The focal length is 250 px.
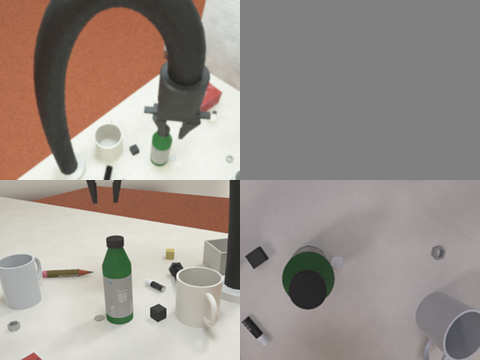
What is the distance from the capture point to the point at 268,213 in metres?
0.317

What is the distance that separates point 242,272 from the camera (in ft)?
1.057

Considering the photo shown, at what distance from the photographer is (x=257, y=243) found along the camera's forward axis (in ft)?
1.051

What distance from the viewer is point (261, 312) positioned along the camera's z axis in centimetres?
33.6

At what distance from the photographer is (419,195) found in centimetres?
35.5

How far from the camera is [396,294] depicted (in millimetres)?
372

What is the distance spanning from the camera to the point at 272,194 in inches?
12.36

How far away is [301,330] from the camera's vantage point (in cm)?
35.3

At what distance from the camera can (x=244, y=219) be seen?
0.311 meters
